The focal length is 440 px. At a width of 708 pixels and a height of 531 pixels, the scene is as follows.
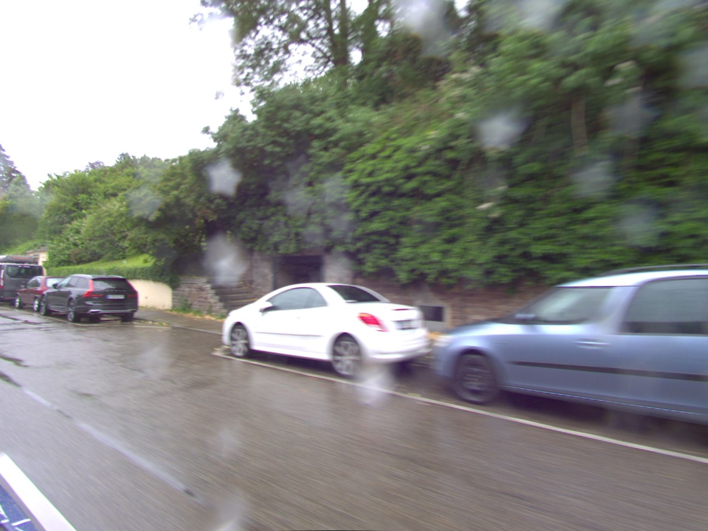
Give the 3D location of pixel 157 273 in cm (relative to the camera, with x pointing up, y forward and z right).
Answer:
(-29, 1728, -784)

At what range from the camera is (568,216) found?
8317mm

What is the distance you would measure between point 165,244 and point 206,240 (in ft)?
8.71

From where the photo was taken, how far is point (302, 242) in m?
12.9

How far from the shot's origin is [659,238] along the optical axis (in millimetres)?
7608

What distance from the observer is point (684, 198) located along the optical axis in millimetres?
7534

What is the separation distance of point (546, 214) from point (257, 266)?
924 cm

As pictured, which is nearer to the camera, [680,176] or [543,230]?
[680,176]

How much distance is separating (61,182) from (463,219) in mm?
39329

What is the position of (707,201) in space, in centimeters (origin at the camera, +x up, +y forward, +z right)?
(100, 731, 564)

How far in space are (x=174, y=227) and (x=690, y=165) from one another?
47.3 feet

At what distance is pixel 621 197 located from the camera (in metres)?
7.91

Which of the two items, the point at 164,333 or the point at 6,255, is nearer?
the point at 164,333

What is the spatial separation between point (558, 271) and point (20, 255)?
5045cm

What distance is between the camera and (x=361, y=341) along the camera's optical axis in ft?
20.5

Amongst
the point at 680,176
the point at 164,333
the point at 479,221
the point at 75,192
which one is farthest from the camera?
the point at 75,192

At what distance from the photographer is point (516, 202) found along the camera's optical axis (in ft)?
29.1

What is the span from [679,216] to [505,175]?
289 centimetres

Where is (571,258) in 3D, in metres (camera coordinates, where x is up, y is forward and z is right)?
(0.13, 8.45, 4.05)

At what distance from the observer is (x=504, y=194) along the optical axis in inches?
369

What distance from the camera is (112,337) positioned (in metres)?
13.4

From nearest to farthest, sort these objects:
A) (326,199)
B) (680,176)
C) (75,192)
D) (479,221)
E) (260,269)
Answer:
(680,176), (479,221), (326,199), (260,269), (75,192)

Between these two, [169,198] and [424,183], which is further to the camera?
[169,198]
